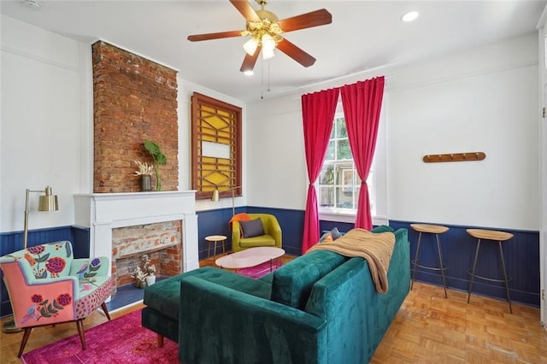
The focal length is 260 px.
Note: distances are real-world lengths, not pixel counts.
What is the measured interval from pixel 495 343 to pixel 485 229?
54.4 inches

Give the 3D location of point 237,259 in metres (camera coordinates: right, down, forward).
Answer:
(-0.44, 0.94, 3.14)

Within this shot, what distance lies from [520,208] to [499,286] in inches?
37.0

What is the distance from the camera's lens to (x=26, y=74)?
106 inches

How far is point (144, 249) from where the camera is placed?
3340 millimetres

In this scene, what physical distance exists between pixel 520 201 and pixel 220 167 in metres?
4.29

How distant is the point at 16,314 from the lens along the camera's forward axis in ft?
6.54

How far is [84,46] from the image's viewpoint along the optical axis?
3.06 m

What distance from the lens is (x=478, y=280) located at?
3.12m

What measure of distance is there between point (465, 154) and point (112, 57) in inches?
175

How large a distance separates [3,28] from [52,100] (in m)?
0.72

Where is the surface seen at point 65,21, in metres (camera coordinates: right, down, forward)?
(-2.14, -1.65, 2.65)

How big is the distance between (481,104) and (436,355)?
2.83 metres

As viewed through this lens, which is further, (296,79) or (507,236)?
(296,79)

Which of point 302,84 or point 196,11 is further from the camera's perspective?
point 302,84

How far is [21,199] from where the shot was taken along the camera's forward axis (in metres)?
2.65

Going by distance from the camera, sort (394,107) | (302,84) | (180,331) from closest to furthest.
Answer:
(180,331)
(394,107)
(302,84)

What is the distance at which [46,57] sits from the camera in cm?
281

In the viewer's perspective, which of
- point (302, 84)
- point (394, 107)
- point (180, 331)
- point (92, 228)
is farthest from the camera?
point (302, 84)

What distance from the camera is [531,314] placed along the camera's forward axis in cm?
264

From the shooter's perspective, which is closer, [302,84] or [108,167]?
[108,167]

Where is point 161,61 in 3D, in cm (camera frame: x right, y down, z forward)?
(-154, -167, 355)

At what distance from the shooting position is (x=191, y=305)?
1663 millimetres
